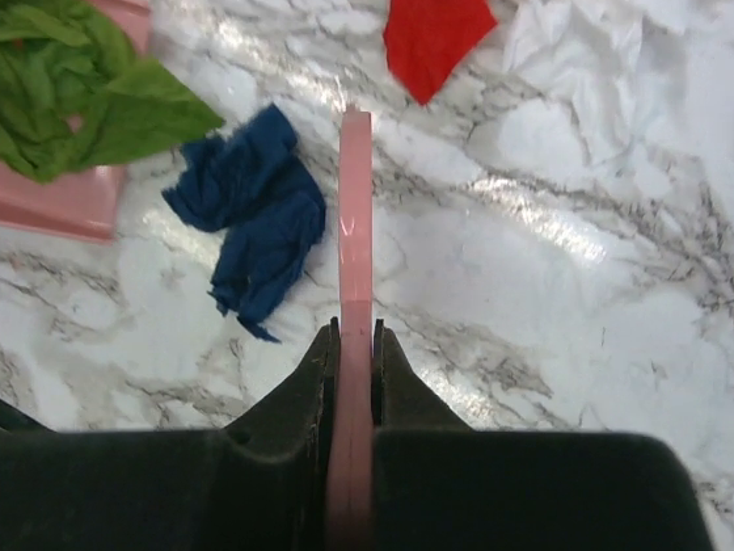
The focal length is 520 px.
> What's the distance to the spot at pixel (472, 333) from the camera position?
32.0 cm.
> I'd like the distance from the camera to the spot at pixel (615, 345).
31.3 cm.
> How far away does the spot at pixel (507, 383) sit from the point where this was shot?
32.4 cm.
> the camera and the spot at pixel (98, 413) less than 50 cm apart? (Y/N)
Y.
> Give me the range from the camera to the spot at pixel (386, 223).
31.4 cm.
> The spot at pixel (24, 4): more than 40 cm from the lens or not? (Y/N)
N.
